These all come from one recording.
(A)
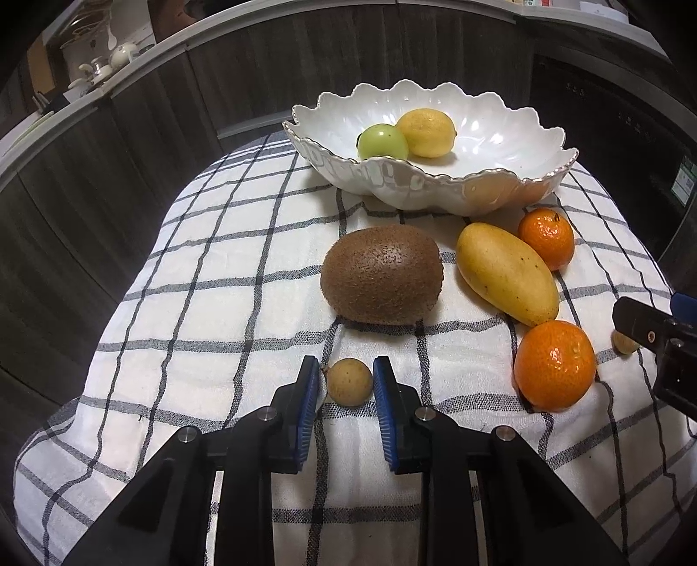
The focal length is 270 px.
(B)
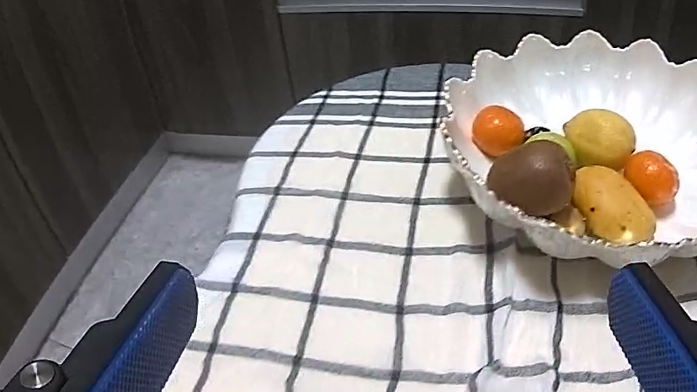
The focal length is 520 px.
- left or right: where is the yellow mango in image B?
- right
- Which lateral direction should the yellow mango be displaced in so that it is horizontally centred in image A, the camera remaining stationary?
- left
